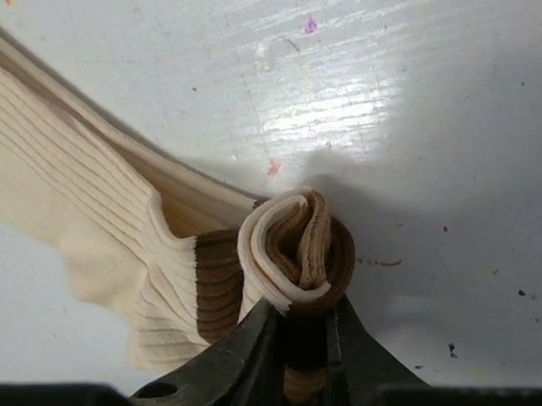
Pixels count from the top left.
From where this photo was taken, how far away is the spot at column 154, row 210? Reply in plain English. The distance from the camera to the spot at column 154, row 210 comes out to 162 millimeters.
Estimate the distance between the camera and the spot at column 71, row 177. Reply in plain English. Measured from the camera, the spot at column 71, row 177 is 183 millimeters away.
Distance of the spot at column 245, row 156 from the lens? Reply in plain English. The distance from the camera to the spot at column 245, row 156 comes out to 144 millimeters.
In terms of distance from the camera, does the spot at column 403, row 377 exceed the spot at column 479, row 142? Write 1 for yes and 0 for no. 0
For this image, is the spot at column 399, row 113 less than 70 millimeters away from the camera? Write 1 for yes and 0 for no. 0
